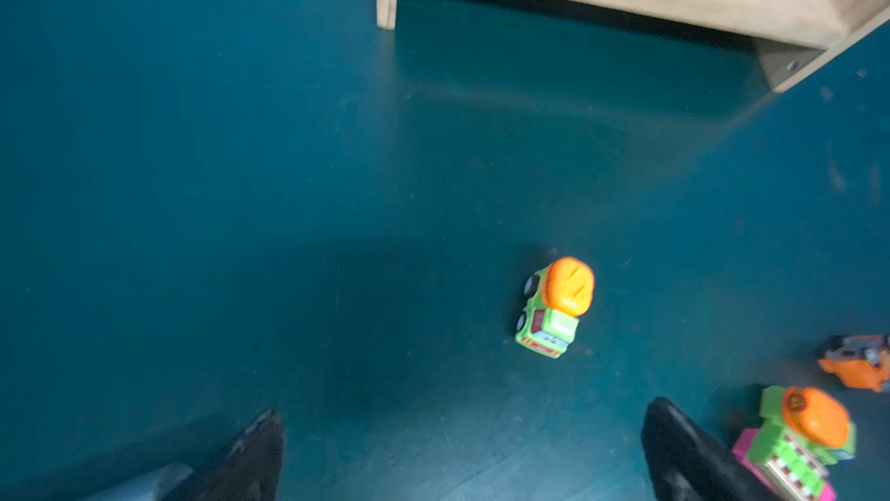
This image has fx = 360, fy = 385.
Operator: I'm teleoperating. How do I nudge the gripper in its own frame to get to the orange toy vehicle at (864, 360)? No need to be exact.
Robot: 28 centimeters right, 10 centimeters down, 11 centimeters forward.
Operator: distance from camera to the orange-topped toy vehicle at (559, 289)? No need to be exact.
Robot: 20 centimeters.
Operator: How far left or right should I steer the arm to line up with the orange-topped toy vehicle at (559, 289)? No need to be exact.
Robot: 6 centimeters right.
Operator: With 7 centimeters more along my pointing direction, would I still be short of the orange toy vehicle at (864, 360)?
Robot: Yes.
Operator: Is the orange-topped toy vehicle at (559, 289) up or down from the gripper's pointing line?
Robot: Down.
